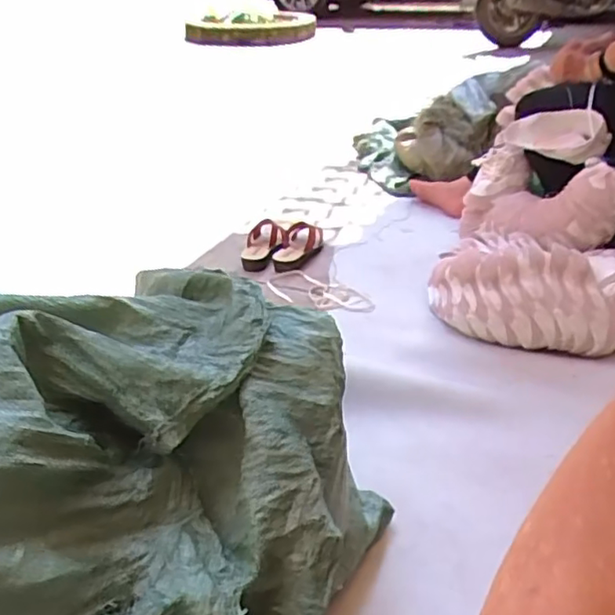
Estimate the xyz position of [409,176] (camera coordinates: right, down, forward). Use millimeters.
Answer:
(358, -456, 2171)

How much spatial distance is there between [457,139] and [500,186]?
0.550 meters

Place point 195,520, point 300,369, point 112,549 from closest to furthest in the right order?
point 112,549 → point 195,520 → point 300,369

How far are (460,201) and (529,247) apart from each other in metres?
0.696

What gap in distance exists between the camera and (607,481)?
0.229 metres

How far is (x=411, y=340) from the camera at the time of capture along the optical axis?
127.0cm

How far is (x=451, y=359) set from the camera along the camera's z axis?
1206mm

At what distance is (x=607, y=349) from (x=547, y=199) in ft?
1.489

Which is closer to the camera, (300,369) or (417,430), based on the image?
(300,369)

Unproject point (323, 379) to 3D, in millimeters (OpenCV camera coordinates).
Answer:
(17, 74, 634)

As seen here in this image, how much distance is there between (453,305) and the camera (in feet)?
4.255

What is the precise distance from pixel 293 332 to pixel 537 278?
2.239ft

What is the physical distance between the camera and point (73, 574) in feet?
1.459

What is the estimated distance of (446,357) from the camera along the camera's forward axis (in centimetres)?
121.5

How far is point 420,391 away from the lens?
1.106m

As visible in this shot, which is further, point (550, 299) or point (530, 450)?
point (550, 299)

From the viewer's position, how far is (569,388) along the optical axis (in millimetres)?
1111

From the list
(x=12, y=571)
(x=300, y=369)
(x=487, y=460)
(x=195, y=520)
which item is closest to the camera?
(x=12, y=571)

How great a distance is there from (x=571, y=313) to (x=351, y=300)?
479 millimetres

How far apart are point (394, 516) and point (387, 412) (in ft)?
0.736

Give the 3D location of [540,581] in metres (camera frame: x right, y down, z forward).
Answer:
(0.083, 0.098, 0.217)

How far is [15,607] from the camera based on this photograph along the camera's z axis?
15.40 inches
